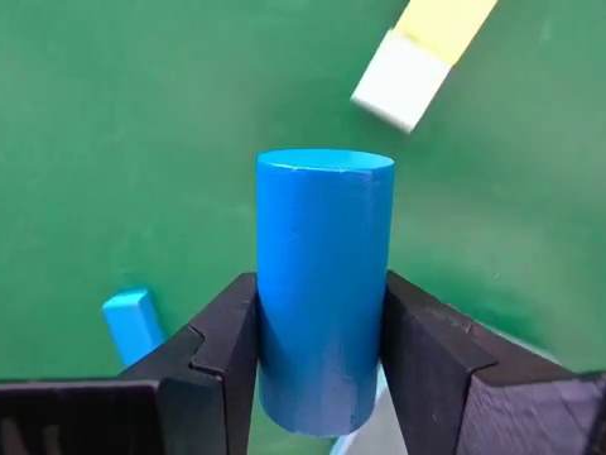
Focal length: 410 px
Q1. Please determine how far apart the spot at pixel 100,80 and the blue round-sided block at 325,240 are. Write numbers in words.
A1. one hundred ninety millimetres

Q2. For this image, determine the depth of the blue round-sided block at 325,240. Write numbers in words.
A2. eighty-five millimetres

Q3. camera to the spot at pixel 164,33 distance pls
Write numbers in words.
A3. two hundred three millimetres

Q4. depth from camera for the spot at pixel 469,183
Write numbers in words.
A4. two hundred five millimetres

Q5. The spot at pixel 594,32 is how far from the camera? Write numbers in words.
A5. one hundred seventy-nine millimetres

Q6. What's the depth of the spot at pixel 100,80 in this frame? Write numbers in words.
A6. two hundred fourteen millimetres

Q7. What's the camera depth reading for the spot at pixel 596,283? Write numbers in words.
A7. two hundred ten millimetres

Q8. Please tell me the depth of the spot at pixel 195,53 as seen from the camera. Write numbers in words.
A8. two hundred four millimetres

